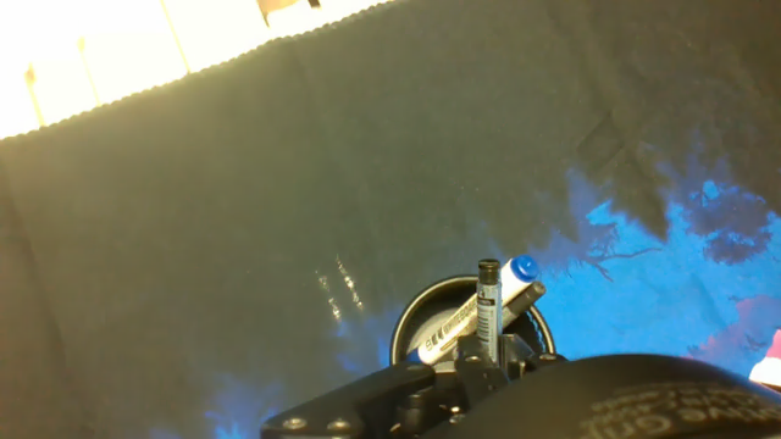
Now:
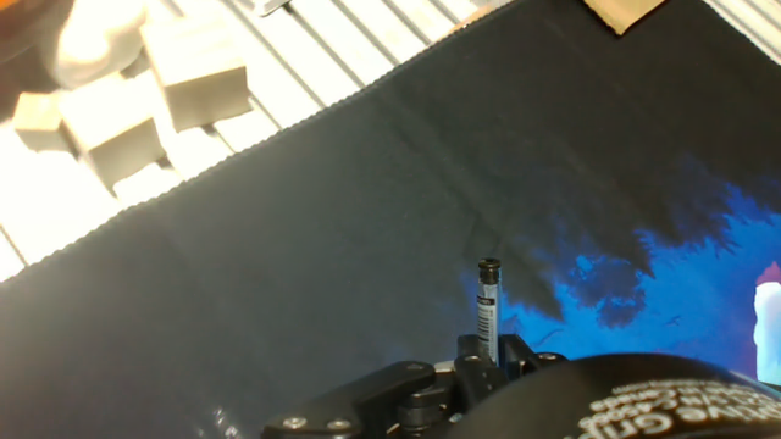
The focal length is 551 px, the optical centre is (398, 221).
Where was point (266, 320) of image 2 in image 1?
[372, 167]
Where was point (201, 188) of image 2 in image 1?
[341, 33]
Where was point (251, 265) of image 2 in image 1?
[370, 114]
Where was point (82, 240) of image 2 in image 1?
[234, 61]
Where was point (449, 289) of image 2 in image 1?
[552, 181]
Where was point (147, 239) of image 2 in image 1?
[286, 71]
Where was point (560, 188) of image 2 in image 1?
[713, 104]
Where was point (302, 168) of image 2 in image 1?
[438, 31]
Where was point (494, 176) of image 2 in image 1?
[640, 76]
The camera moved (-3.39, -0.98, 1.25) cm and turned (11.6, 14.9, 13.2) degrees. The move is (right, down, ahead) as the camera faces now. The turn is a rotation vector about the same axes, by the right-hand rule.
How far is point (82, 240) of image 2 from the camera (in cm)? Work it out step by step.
In image 1: (234, 61)
Lens distortion: small
With the camera's turn undone = (234, 61) rotated by (-11.6, -14.9, -13.2) degrees = (46, 226)
Parallax in x = 46 - 82 = -36 px
Pixels from centre = 46 - 398 = -352 px
Depth = (focal length · move right - pixels from centre · move ahead) / parallax = (551 · (-3.39) - (-352) · 1.25) / (-36) = (-1867.89 - (-440)) / (-36) = -1427.89 / (-36) = 39.7 cm
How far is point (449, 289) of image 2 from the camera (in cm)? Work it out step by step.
In image 1: (552, 181)
Lens distortion: small
With the camera's turn undone = (552, 181) rotated by (-11.6, -14.9, -13.2) degrees = (406, 275)
Parallax in x = 406 - 449 = -43 px
Pixels from centre = 406 - 398 = 8 px
Depth = (focal length · move right - pixels from centre · move ahead) / parallax = (551 · (-3.39) - 8 · 1.25) / (-43) = (-1867.89 - 10) / (-43) = -1877.89 / (-43) = 43.7 cm
